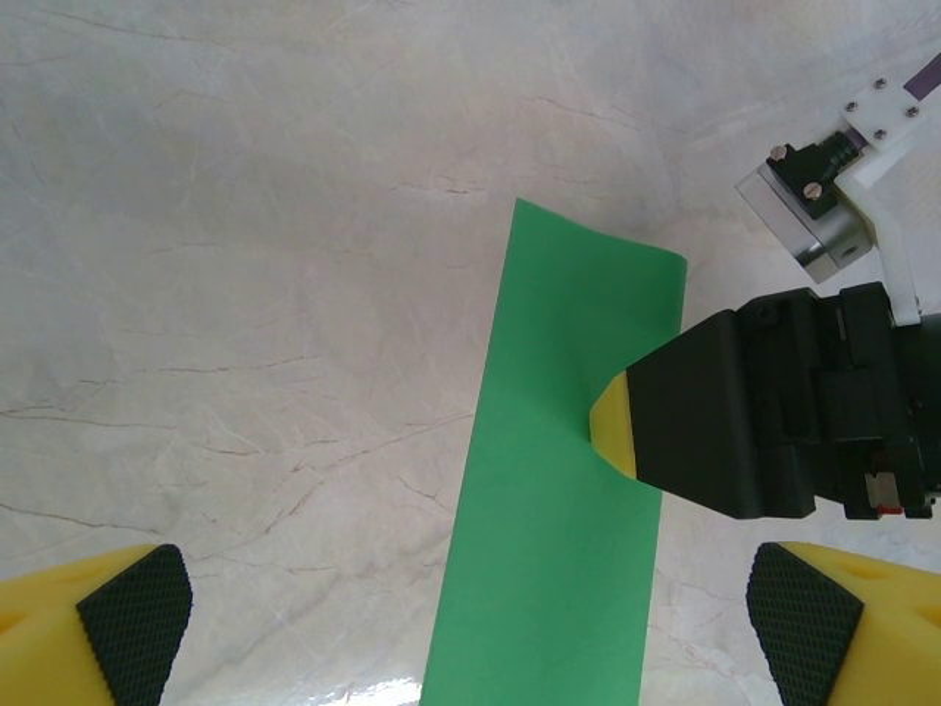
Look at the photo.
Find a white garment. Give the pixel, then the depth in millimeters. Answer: This photo doesn't show any white garment.
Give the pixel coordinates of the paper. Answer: [566, 487]
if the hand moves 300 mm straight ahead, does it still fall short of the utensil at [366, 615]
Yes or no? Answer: I can't see the utensil here.
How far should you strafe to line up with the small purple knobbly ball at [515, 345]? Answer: I can't spot any small purple knobbly ball.
